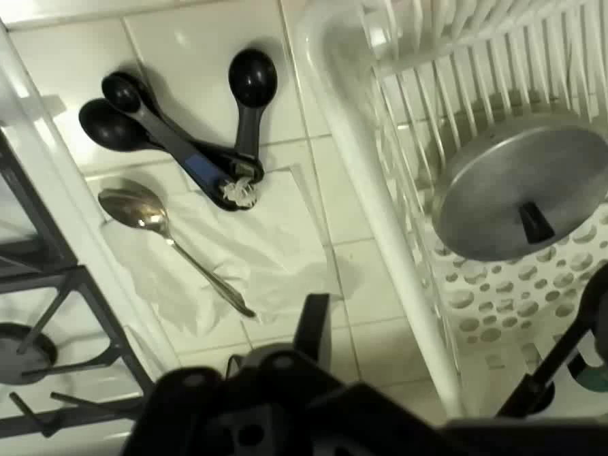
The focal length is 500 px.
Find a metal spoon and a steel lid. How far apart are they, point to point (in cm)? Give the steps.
Metal spoon: pixel (200, 268), depth ≈ 48.0 cm
Steel lid: pixel (534, 184), depth ≈ 40.4 cm
Offset across the image ≈ 30.5 cm
Depth offset = 48.0 − 40.4 = 7.6 cm
Total distance = √(offset across the image² + depth offset²) = √(30.5² + 7.6²) = 31.4 cm
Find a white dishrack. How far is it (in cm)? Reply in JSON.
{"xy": [370, 198], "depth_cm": 33.1}
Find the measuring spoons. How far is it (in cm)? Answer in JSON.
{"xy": [203, 171], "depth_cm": 41.1}
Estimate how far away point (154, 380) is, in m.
0.584
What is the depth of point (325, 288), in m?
0.512
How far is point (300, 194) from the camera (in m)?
0.453
